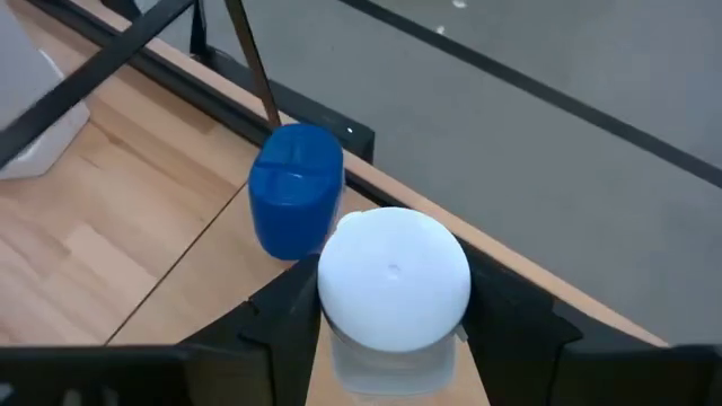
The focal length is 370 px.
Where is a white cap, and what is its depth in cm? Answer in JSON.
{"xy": [395, 277], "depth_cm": 9.0}
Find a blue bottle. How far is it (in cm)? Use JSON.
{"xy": [297, 170], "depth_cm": 16.2}
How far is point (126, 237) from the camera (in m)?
0.295
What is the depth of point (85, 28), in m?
0.375
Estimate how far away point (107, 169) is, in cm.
31.9
